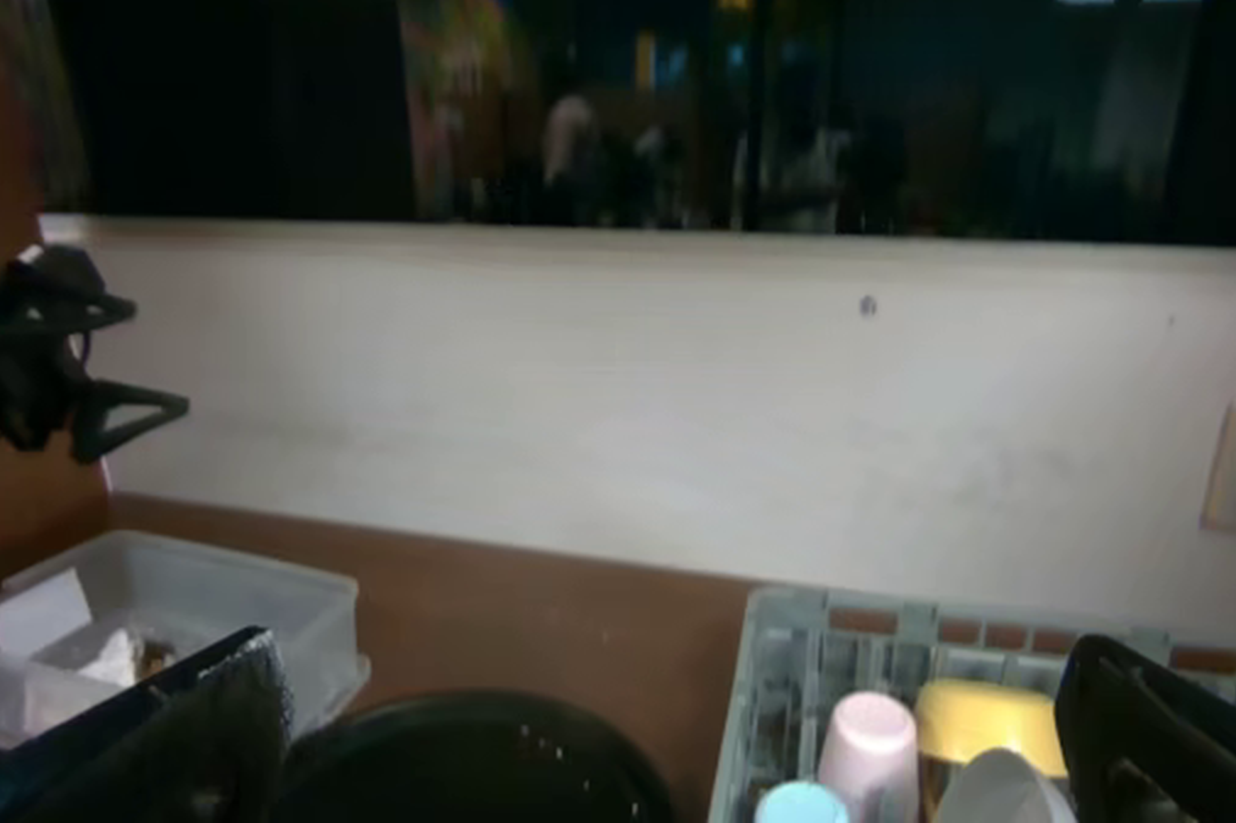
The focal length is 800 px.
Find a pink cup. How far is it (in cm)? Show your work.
Pixel: (868, 770)
Endpoints: (821, 757), (917, 757)
Apparent span = 917 - 821 = 96 px
Real span: about 6.5 cm
Depth = focal length * real span / apparent span = 800 * 6.5 / 96 = 54.2 cm
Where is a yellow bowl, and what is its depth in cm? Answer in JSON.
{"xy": [975, 716], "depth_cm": 55.6}
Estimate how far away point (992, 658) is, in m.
0.69
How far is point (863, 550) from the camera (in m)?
0.88
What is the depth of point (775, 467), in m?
0.88
